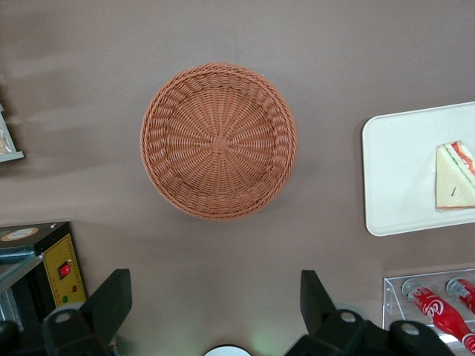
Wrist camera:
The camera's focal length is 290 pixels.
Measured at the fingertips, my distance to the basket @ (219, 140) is 17.1 inches.
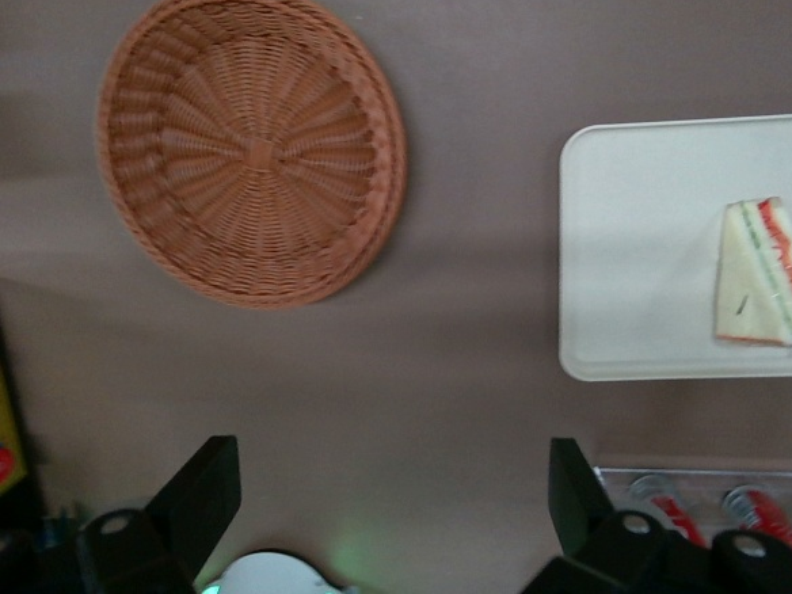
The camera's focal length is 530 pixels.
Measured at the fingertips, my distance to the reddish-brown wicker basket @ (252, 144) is 17.0 inches.
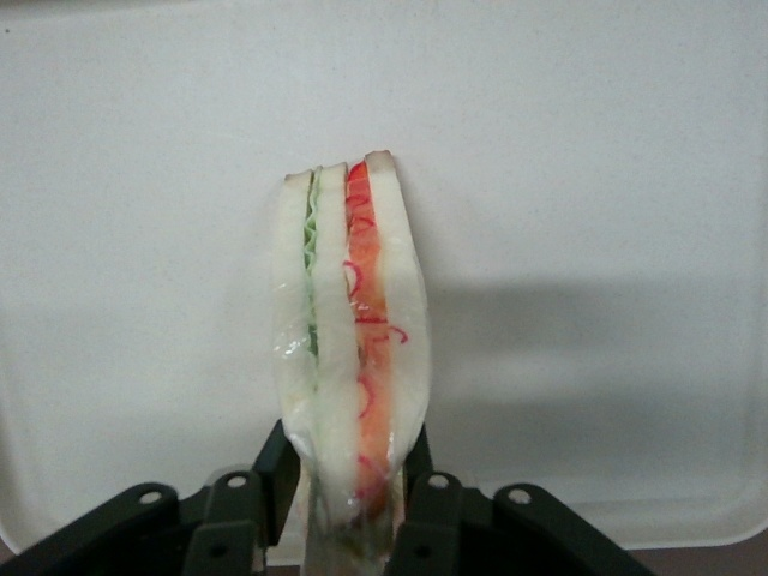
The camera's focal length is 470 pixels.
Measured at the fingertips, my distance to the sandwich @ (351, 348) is 1.7 inches.
